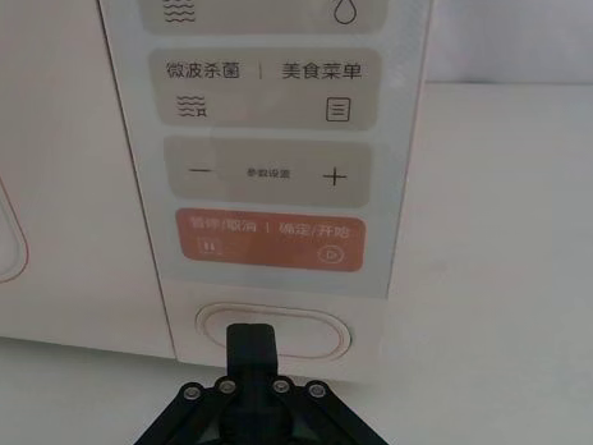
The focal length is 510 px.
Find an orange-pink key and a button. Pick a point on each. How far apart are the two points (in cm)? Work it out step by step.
Orange-pink key: at (275, 241), depth ≈ 16.1 cm
Button: at (308, 336), depth ≈ 18.6 cm
Gap in the image plane ≈ 4.2 cm
Depth gap = 18.6 - 16.1 = 2.5 cm
Distance = √(gap in the image plane² + depth gap²) = √(4.2² + 2.5²) = 4.9 cm
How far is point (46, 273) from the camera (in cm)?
19.5
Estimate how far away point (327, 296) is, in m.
0.17
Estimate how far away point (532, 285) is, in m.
0.25
